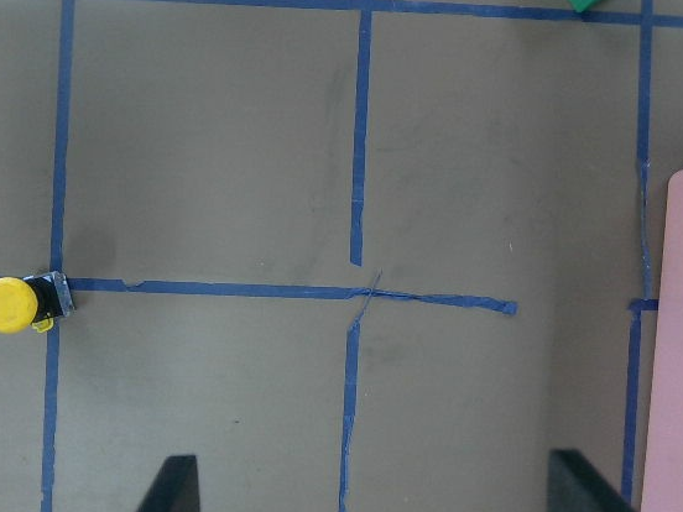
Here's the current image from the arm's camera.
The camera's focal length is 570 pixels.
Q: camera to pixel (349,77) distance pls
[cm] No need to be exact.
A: 47
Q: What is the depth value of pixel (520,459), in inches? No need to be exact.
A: 19
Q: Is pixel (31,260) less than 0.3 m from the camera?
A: No.
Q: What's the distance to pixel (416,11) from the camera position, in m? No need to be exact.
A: 0.47
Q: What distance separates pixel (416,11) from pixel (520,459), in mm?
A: 380
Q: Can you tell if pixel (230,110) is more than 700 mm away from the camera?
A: No.
